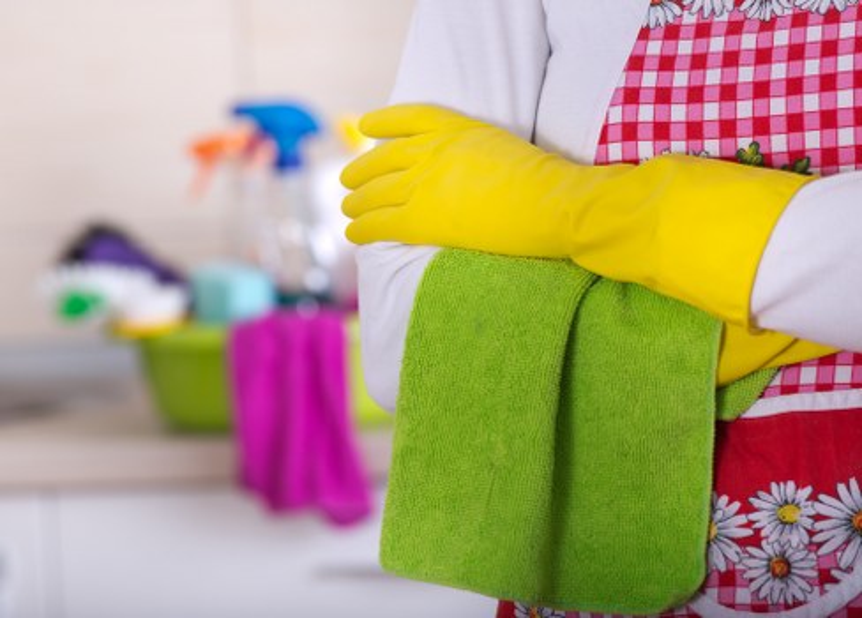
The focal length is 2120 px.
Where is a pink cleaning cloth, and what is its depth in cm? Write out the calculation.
Position in the image: (297, 415)
Endpoints: (274, 315), (329, 520)
Span in pixels = sqrt((329 - 274)**2 + (520 - 315)**2) = 212 px
True span ~ 23.8 cm
Depth = focal length * true span / span in pixels = 2120 * 23.8 / 212 = 238.0 cm
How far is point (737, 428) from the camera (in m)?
1.388
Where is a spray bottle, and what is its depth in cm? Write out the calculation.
Position in the image: (287, 203)
Endpoints: (272, 103), (299, 302)
Span in pixels = sqrt((299 - 272)**2 + (302 - 103)**2) = 201 px
True span ~ 23.8 cm
Depth = focal length * true span / span in pixels = 2120 * 23.8 / 201 = 251.0 cm
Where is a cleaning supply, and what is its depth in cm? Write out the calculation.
Position in the image: (569, 207)
Endpoints: (347, 168), (767, 239)
Span in pixels = sqrt((767 - 347)**2 + (239 - 168)**2) = 426 px
True span ~ 27.3 cm
Depth = focal length * true span / span in pixels = 2120 * 27.3 / 426 = 135.9 cm
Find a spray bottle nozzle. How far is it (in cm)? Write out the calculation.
Position in the image: (281, 128)
Endpoints: (253, 103), (301, 152)
Span in pixels = sqrt((301 - 253)**2 + (152 - 103)**2) = 69 px
True span ~ 8.0 cm
Depth = focal length * true span / span in pixels = 2120 * 8.0 / 69 = 245.8 cm
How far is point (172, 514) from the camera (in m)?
2.470
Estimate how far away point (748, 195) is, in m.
1.298
